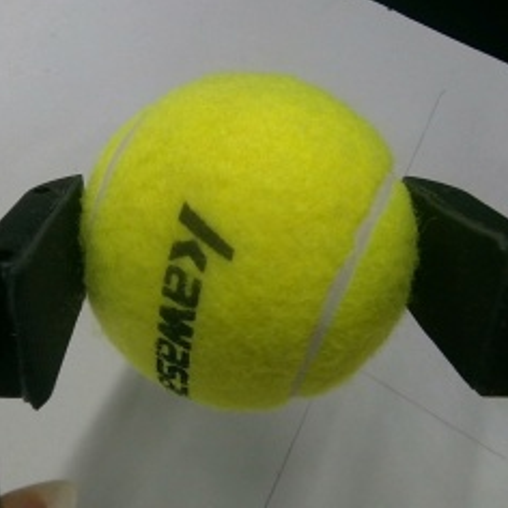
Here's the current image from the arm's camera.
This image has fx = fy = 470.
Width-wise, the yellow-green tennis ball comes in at 64 mm.
